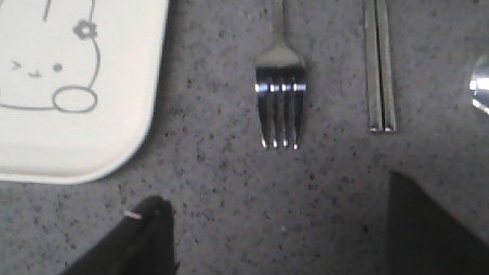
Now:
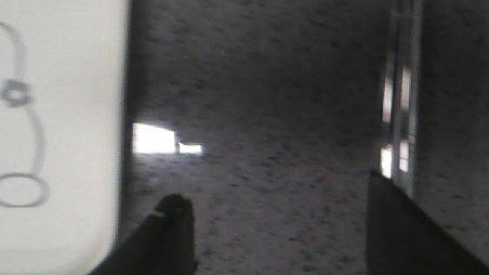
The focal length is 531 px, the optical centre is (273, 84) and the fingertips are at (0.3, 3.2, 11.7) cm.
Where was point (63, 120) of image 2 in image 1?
[117, 50]
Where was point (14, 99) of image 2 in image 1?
[83, 33]
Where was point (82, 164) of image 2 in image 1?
[128, 82]
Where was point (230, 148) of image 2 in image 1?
[244, 80]
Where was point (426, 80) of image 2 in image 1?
[397, 38]
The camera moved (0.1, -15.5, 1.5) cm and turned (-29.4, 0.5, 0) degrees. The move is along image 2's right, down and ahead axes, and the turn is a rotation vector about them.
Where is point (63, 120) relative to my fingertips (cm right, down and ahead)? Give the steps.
In image 1: (117, 50)
Lens distortion: small
Corrected for the turn = (117, 50) rotated by (29.4, -0.5, 0) degrees = (81, -262)
Shift in y = -262 - 120 = -382 px
Pixels from centre = -262 - 84 = -346 px
Depth = (focal length · move down - pixels from centre · move ahead) / shift = (531 · (-15.5) - (-346) · 1.5) / (-382) = (-8230.5 - (-519)) / (-382) = -7711.5 / (-382) = 20.2 cm
Right of the camera = (x - centre x) · depth / focal length = (63 - 273) · 20.2 / 531 = -8.0 cm
Down from the camera = (y - centre y) · depth / focal length = (120 - 84) · 20.2 / 531 = 1.4 cm
Offset = (right, down, depth) - fingertips = (-8.0, 1.4, 20.2) - (0.3, 3.2, 11.7) = (-8.3, -1.8, 8.5) cm
Would closing now pinch that exact spot? no
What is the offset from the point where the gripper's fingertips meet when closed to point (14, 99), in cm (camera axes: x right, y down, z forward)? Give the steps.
In image 1: (83, 33)
Lens distortion: small
Corrected for the turn = (83, 33) rotated by (29.4, -0.5, 0) degrees = (36, -287)
Shift in y = -287 - 99 = -386 px
Pixels from centre = -287 - 84 = -371 px
Depth = (focal length · move down - pixels from centre · move ahead) / shift = (531 · (-15.5) - (-371) · 1.5) / (-386) = (-8230.5 - (-556.5)) / (-386) = -7674 / (-386) = 19.9 cm
Right of the camera = (x - centre x) · depth / focal length = (14 - 273) · 19.9 / 531 = -9.7 cm
Down from the camera = (y - centre y) · depth / focal length = (99 - 84) · 19.9 / 531 = 0.6 cm
Offset = (right, down, depth) - fingertips = (-9.7, 0.6, 19.9) - (0.3, 3.2, 11.7) = (-10.0, -2.6, 8.2) cm
Would closing now pinch that exact spot? no
